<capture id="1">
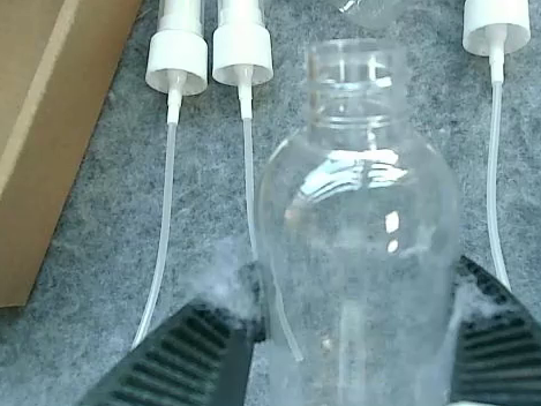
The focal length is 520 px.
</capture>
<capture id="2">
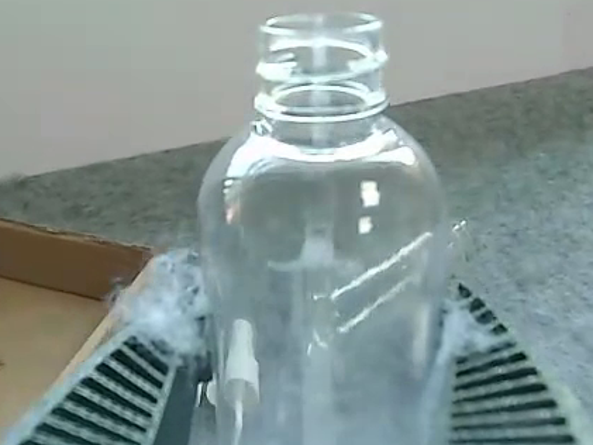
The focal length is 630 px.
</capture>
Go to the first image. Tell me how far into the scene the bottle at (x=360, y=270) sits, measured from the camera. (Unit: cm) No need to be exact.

11

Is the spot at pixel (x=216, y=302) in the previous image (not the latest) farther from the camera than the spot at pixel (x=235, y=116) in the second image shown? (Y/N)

N.

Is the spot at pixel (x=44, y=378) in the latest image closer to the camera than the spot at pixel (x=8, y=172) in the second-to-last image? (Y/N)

N.

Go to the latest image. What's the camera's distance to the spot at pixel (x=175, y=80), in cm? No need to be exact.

46

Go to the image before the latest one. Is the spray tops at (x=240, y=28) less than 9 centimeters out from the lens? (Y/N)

N.

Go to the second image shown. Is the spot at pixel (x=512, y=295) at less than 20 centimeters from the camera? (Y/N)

N.

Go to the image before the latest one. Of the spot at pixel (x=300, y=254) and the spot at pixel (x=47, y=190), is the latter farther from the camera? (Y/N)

Y.

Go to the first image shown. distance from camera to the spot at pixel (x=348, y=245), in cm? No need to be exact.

11

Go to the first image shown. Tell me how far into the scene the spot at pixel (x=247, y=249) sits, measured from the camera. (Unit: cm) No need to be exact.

20

